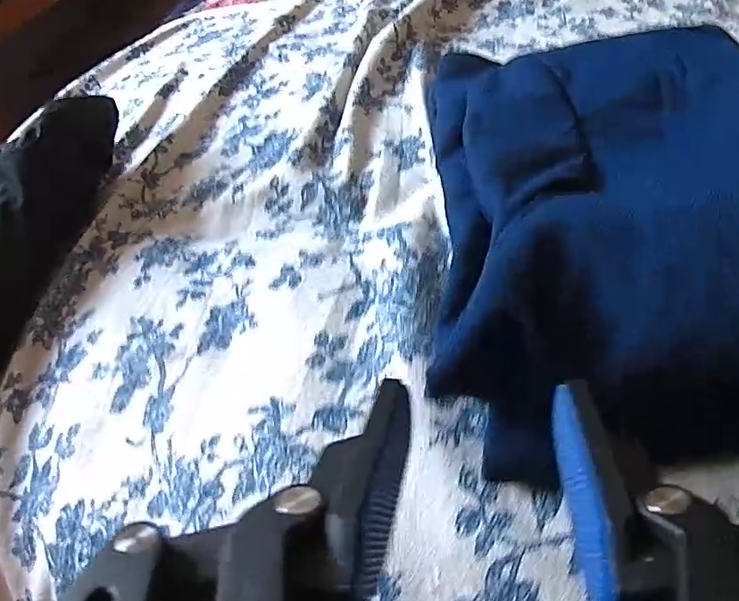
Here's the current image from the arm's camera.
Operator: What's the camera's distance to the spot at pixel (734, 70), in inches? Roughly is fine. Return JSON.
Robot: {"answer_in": 11}
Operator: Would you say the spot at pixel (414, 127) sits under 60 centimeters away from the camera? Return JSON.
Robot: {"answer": true}
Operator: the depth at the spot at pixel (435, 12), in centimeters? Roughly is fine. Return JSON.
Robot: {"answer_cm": 54}
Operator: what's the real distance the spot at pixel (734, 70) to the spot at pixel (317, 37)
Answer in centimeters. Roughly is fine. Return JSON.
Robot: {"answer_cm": 42}
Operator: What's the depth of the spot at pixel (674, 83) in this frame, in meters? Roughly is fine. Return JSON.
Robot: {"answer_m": 0.28}
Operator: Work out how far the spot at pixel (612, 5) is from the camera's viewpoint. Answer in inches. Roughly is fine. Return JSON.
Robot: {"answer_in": 21}
